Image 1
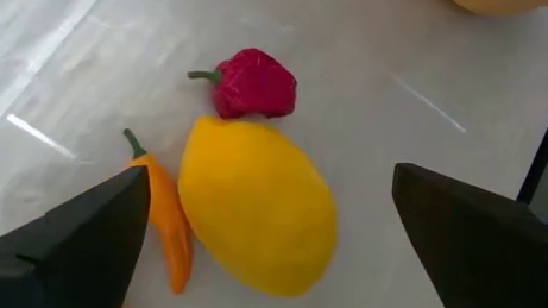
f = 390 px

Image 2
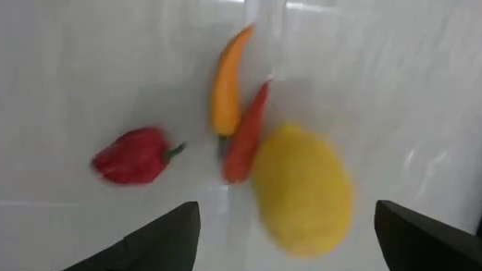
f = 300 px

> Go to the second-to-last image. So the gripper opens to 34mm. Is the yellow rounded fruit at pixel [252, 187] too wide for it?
yep
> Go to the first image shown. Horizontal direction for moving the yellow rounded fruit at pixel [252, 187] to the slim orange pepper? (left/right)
left
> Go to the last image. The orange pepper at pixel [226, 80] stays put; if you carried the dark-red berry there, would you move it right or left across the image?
right
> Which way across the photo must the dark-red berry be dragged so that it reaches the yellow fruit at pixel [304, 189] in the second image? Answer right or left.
right
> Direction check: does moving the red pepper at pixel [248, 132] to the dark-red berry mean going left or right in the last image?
left
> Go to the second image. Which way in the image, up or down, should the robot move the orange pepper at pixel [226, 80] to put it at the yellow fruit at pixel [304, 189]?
down
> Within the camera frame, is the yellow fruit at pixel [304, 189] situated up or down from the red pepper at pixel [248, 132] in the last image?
down
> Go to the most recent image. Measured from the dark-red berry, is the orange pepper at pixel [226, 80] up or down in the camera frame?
up
